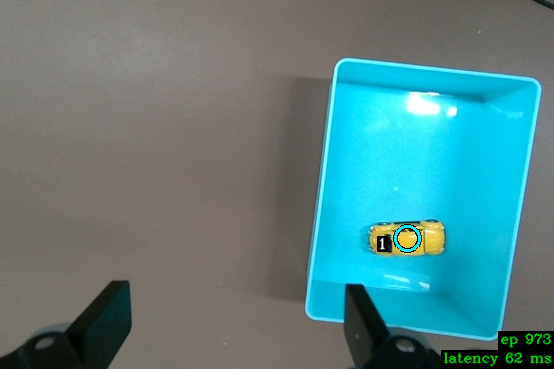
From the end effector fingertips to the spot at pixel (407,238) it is 15.5in.
